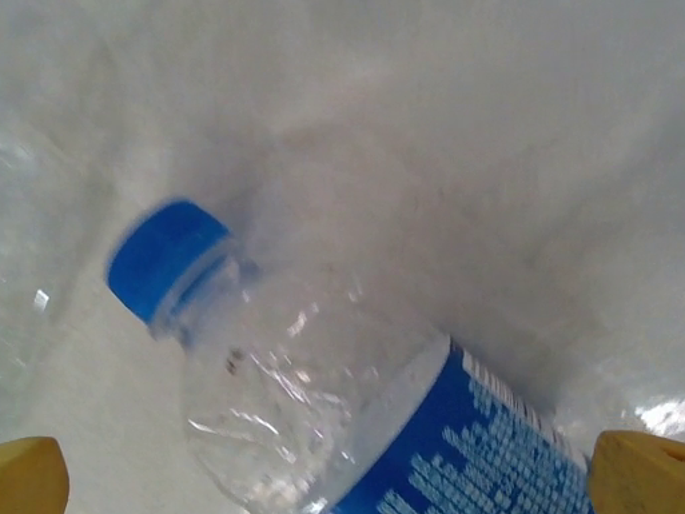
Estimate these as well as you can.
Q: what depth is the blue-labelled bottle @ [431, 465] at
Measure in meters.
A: Around 0.095 meters.
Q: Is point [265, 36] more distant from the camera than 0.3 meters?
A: No
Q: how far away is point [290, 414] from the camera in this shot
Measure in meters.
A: I'd estimate 0.099 meters.
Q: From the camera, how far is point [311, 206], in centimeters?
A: Close to 14.1 centimeters.
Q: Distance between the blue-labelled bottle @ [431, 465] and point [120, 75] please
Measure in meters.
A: It's about 0.128 meters.
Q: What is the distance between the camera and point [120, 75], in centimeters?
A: I'd say 14.4 centimeters.
